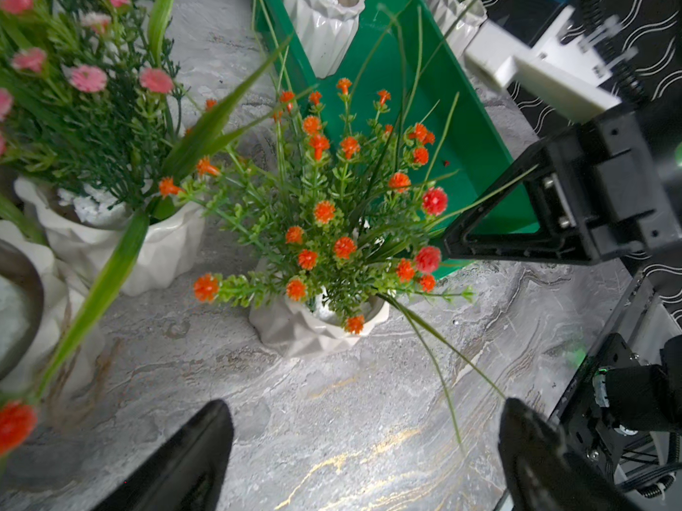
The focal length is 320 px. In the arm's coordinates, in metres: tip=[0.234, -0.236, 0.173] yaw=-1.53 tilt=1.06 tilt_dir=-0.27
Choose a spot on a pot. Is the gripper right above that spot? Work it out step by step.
Pot: pixel (324, 21)
Going straight down, the gripper lands at: (254, 429)
Error right in the image ≈ -0.002 m
Error up in the image ≈ 0.335 m
Image right, in the arm's axes = (cos(yaw), sin(yaw)) = (cos(-1.53), sin(-1.53)) = (0.041, -0.999)
Image up, in the arm's axes = (-sin(yaw), cos(yaw)) = (0.999, 0.041)
Move = error right × image right + error up × image up = -0.002 × (0.041, -0.999) + 0.335 × (0.999, 0.041) = (0.335, 0.016) m
Goal = tip + move = (0.234, -0.236) + (0.335, 0.016) = (0.569, -0.220) m
Distance to move = √(0.335² + 0.016²) = 0.335 m
Lined up (within 0.02 m)? 0.335 ≥ 0.02, so no
